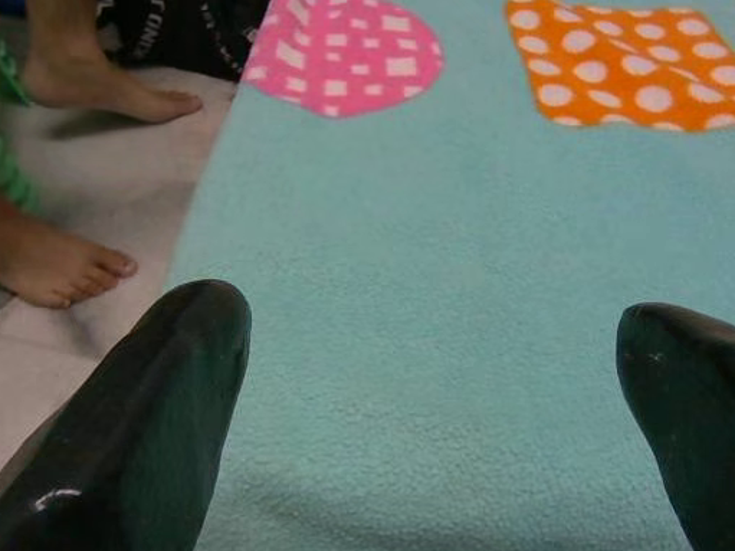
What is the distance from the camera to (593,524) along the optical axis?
0.601 feet

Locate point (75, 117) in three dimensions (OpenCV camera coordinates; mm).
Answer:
(-489, -265, 993)

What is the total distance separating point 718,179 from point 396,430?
0.686 feet

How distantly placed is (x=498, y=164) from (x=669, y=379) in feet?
0.704

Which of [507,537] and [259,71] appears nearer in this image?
[507,537]

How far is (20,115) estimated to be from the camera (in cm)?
99.5

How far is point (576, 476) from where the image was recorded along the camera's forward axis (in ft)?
0.616

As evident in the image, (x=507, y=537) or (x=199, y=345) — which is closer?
(x=199, y=345)

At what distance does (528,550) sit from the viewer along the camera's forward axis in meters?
0.184

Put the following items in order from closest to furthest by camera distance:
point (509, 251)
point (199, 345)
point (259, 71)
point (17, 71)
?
point (199, 345) → point (509, 251) → point (259, 71) → point (17, 71)

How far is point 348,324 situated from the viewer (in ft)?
0.736

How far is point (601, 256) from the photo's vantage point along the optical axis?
9.69 inches

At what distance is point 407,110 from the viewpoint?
31.3cm

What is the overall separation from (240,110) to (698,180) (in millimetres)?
234

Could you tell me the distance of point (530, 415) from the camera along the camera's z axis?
0.200m

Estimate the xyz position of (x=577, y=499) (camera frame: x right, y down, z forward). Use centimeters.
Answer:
(6.9, 7.3, 18.5)

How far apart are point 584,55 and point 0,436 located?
0.718m

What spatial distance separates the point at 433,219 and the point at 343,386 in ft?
0.304

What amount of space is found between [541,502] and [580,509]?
0.013 m

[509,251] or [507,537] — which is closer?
[507,537]

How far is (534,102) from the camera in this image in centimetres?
31.9

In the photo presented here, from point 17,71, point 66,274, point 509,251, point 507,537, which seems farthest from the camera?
point 17,71

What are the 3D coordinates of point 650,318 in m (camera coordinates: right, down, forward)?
(0.045, 0.007, 0.090)
